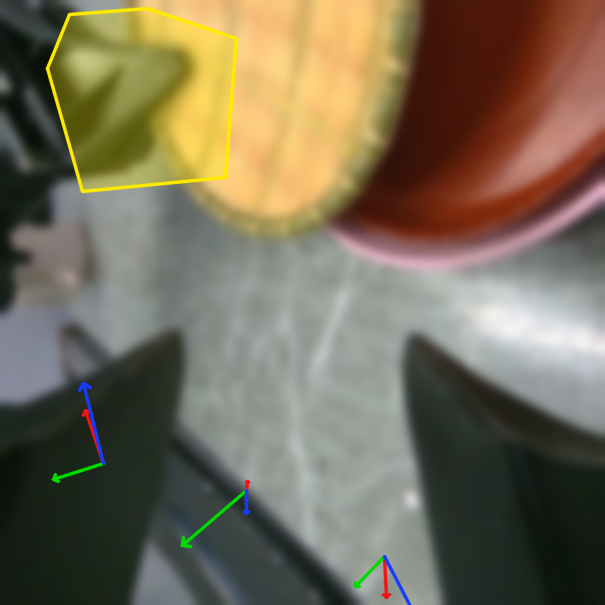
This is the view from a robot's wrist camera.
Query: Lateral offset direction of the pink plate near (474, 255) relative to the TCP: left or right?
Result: right
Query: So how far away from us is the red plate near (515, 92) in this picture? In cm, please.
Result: around 16.9 cm
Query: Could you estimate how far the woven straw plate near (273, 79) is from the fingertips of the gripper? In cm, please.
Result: around 11.7 cm
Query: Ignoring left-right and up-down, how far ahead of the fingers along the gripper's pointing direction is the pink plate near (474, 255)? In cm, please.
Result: around 2.5 cm
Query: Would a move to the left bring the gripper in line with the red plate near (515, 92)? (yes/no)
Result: no
